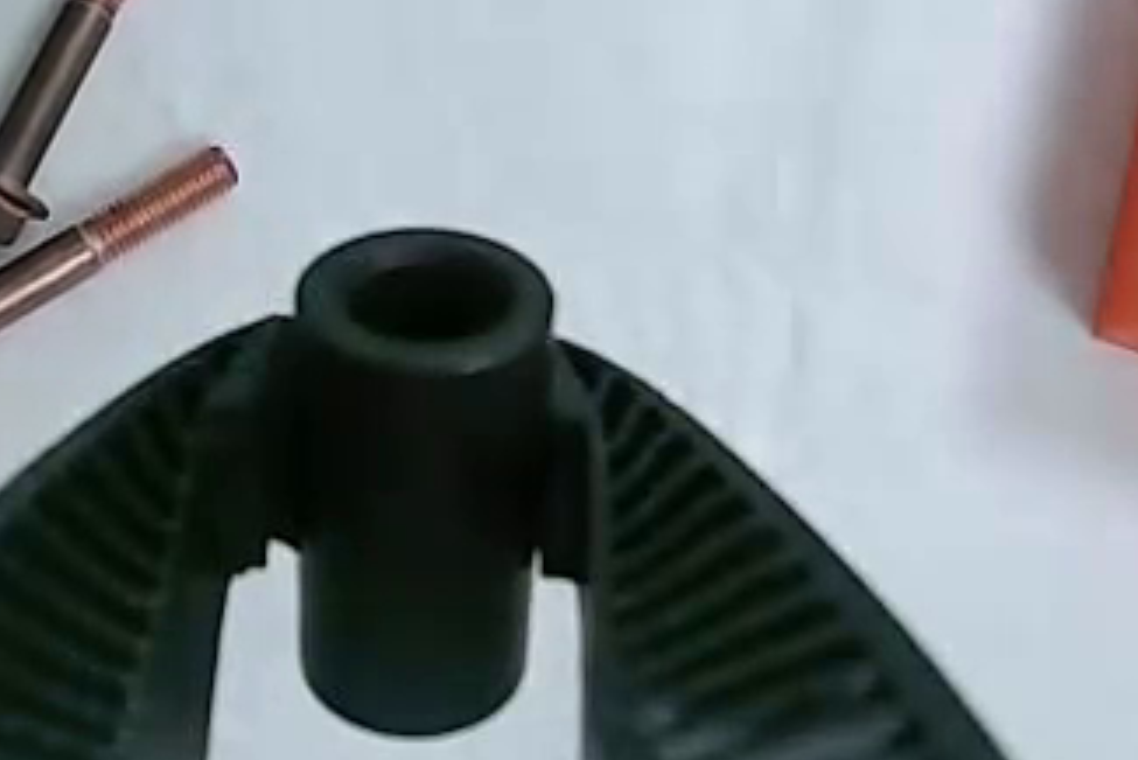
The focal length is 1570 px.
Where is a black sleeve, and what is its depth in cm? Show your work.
Pixel: (421, 541)
Endpoints: (418, 228), (450, 735)
Span in the image = sqrt((450 - 418)^2 + (735 - 228)^2) = 508 px
Actual span ≈ 4.4 cm
Depth = focal length * actual span / span in the image = 1570 * 4.4 / 508 = 13.6 cm
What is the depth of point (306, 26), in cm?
30.2
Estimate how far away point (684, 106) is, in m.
0.31
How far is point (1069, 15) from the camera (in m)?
0.32
